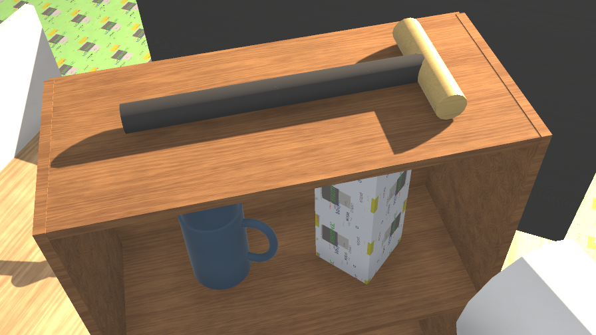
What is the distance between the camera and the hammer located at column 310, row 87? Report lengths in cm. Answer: ~52.1 cm.
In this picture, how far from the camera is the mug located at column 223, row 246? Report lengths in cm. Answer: ~65.7 cm.
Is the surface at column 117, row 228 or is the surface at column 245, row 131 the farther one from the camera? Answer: The surface at column 117, row 228.
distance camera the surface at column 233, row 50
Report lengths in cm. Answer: ~59.2 cm.
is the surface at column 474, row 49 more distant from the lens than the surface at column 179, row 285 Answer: No.
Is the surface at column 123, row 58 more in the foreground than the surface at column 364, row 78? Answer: No.
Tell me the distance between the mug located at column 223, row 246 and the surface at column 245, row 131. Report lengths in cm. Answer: ~18.2 cm.
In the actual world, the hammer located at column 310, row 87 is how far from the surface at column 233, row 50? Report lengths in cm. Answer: ~11.0 cm.
